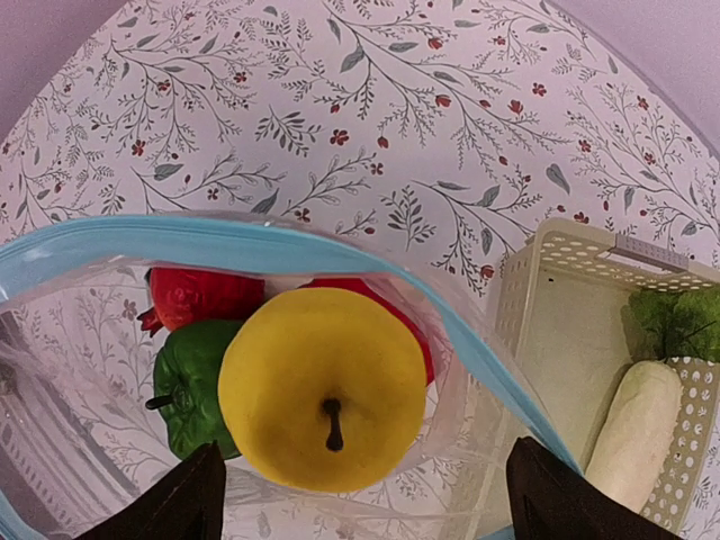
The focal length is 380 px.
Give me the range from the camera to point x=56, y=385. (in cm)
29.8
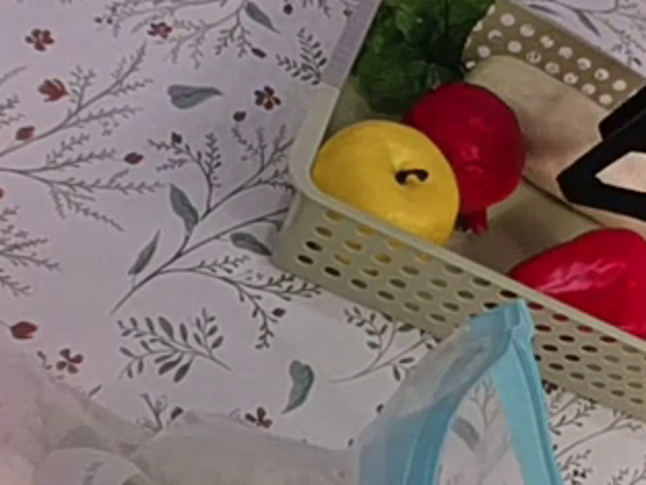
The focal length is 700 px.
Give me the range from the camera to point x=225, y=118. (in cm)
40.1
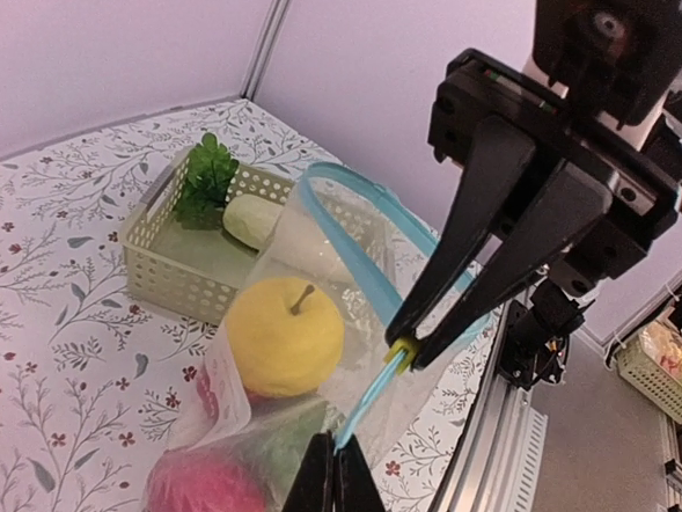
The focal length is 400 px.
Give me the range from the camera to point x=50, y=198. (in cm)
41.6
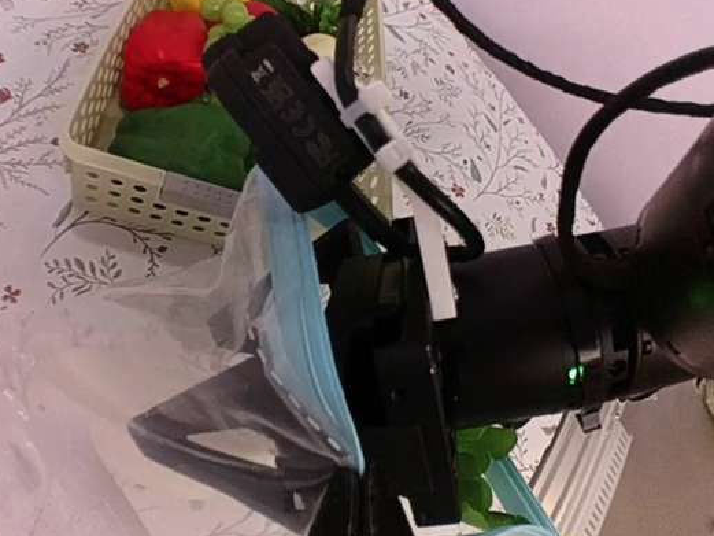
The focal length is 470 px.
Give me the range from the camera to point x=552, y=291. (in cm)
12.5
